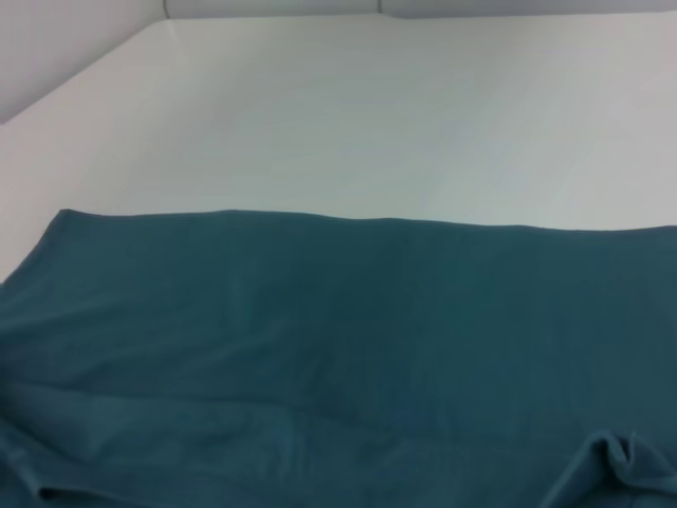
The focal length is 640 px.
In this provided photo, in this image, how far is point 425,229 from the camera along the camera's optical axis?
1.601 feet

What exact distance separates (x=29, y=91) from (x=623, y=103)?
0.723 m

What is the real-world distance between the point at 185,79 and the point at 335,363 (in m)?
0.553

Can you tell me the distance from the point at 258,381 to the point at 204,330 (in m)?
0.069

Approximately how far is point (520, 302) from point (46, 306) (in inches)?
13.86

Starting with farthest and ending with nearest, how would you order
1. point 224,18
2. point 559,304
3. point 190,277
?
point 224,18
point 190,277
point 559,304

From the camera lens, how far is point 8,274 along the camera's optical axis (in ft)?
1.825

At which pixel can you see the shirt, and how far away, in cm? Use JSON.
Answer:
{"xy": [339, 319], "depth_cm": 43.1}

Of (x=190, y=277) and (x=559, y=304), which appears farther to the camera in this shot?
(x=190, y=277)

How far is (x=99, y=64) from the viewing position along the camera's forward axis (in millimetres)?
932

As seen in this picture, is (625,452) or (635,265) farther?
(635,265)

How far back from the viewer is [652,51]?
63.3 centimetres

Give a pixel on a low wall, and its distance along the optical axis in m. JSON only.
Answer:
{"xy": [63, 43], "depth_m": 0.884}

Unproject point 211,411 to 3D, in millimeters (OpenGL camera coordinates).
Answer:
(-82, -95, -394)

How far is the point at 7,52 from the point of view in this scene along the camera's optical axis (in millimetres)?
813

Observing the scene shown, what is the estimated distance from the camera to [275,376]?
0.404 m

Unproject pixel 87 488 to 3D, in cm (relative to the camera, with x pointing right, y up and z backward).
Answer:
(-14.7, -13.3, -36.9)

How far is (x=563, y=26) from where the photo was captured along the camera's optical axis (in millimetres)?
713

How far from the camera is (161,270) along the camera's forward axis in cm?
51.3
